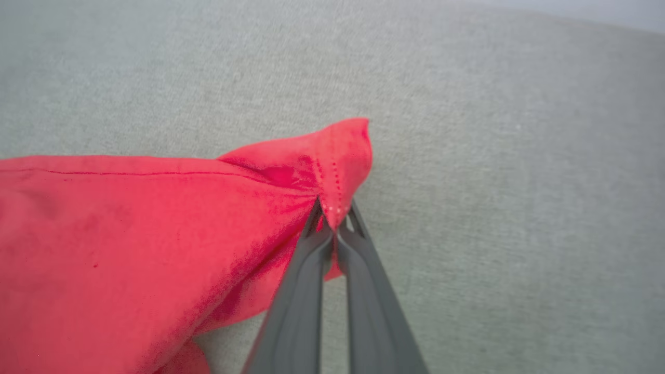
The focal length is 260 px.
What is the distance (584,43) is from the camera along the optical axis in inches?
7.85

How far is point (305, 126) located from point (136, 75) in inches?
6.22

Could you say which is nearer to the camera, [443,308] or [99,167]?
[443,308]

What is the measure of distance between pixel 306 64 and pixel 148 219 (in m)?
0.158

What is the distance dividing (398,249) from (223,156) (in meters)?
0.131

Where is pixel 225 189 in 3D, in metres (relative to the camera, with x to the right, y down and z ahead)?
(-0.070, 0.003, 0.165)

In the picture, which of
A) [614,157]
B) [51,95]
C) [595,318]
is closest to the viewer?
[595,318]

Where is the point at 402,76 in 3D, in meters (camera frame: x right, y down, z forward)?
(0.053, -0.081, 0.190)

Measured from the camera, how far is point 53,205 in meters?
0.169

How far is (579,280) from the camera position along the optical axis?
0.140 m

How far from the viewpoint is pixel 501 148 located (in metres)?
0.166

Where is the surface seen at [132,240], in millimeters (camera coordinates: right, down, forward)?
(-128, 36, 159)

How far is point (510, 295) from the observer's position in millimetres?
139

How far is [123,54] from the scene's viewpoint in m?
0.220

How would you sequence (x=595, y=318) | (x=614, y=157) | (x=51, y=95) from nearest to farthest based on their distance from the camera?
(x=595, y=318) < (x=614, y=157) < (x=51, y=95)

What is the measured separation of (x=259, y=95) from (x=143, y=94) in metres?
0.098

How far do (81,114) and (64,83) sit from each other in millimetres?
48

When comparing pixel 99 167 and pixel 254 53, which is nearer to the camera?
pixel 99 167

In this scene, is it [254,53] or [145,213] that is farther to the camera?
[254,53]

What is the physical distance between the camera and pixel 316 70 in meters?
0.196

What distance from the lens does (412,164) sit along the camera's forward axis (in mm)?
165

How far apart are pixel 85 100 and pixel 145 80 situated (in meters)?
0.055

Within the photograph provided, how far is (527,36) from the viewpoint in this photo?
0.203 meters
